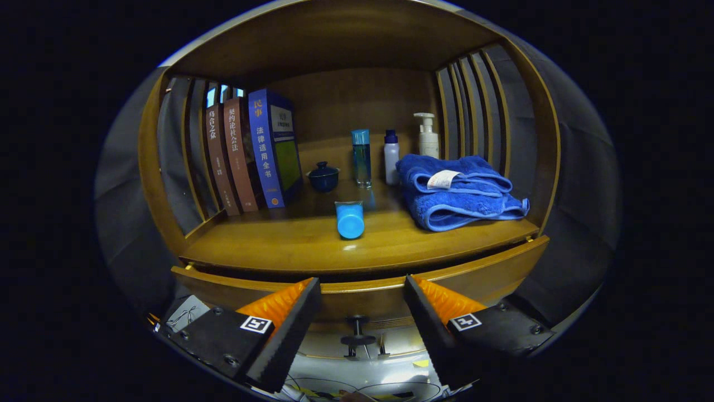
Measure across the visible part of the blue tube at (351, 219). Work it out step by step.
Real size ≈ 3.0 cm
Edge pixels: (337, 221), (363, 219)
Size in pixels = √((363 − 337)² + (221 − 219)²) = 26 px
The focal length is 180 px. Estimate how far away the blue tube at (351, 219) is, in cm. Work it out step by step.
Depth = focal length × real size / size in pixels = 180 × 3.0 / 26 = 20.8 cm
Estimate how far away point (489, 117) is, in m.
0.222
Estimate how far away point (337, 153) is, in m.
0.456
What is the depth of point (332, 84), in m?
0.370
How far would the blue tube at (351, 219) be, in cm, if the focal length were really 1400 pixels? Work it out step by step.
Depth = focal length × real size / size in pixels = 1400 × 3.0 / 26 = 161.5 cm
